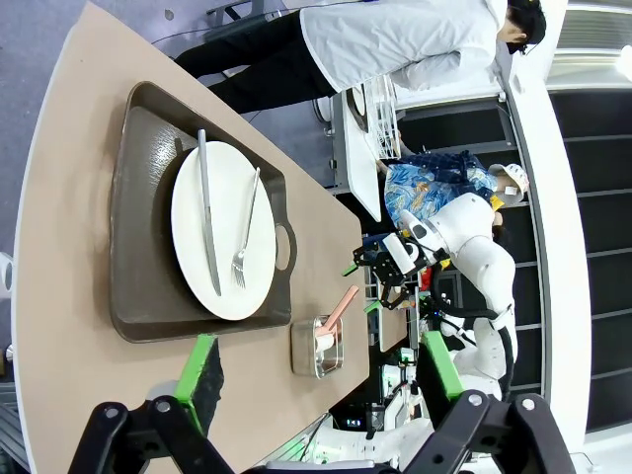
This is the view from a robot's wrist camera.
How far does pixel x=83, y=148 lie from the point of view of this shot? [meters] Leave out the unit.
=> 0.297
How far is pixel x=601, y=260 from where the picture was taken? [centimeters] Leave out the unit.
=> 339.1
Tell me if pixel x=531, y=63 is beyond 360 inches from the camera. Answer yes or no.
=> no
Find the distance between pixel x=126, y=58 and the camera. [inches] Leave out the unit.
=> 13.8
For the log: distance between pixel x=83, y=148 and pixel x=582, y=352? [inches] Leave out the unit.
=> 190.5
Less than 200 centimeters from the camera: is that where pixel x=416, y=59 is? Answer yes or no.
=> yes
